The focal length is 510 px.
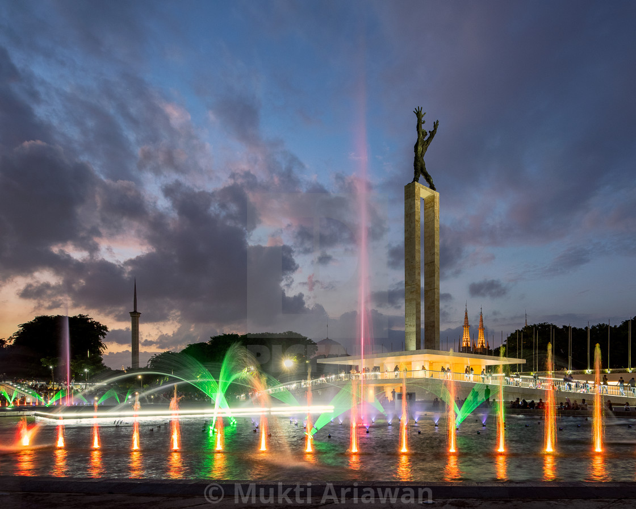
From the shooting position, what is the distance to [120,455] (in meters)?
12.4

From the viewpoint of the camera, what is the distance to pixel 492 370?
7350 centimetres

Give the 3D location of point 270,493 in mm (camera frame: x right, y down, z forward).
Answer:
(-733, 3656, 7797)

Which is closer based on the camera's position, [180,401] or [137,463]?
[137,463]

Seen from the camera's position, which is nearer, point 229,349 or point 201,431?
point 201,431

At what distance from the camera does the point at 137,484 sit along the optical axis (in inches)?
319

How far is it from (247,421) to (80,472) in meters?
13.4

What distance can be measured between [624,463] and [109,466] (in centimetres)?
1105

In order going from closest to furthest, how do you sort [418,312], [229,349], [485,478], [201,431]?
[485,478] < [201,431] < [418,312] < [229,349]

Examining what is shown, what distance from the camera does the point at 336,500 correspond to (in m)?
7.54

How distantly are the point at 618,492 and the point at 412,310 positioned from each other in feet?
124

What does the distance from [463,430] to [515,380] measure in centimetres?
1499

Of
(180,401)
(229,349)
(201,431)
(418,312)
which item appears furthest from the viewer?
(229,349)

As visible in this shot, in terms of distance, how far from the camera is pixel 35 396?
149 ft

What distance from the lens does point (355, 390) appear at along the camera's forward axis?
3841 cm

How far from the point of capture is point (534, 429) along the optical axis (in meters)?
18.8

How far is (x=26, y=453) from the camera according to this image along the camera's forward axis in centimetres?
1288

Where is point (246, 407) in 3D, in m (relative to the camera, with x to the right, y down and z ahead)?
(-4.80, 10.27, 34.38)

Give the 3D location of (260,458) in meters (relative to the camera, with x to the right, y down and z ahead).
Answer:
(-1.31, 4.68, 11.70)

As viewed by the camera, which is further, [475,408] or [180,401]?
[180,401]

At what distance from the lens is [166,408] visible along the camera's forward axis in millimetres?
30625

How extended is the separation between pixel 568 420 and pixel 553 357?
58.4 meters

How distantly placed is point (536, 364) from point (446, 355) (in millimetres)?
36799
